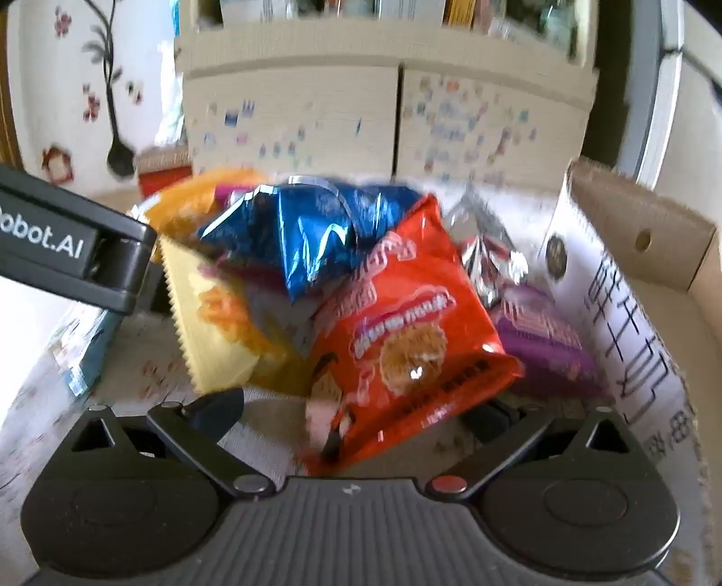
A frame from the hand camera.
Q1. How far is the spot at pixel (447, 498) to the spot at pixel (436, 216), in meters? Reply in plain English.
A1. Between the spot at pixel (447, 498) and the spot at pixel (436, 216), the distance is 0.093 meters.

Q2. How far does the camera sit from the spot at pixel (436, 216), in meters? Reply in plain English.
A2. Along the camera's viewing axis, the spot at pixel (436, 216) is 0.115 meters out.

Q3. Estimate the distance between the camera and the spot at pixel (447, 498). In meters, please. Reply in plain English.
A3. The camera is separated from the spot at pixel (447, 498) by 0.053 meters.

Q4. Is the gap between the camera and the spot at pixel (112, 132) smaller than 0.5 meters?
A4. no

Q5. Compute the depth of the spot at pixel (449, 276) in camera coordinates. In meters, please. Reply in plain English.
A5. The depth of the spot at pixel (449, 276) is 0.098 meters.

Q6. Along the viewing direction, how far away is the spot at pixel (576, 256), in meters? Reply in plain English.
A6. Relative to the camera, the spot at pixel (576, 256) sits at a depth of 0.158 meters.

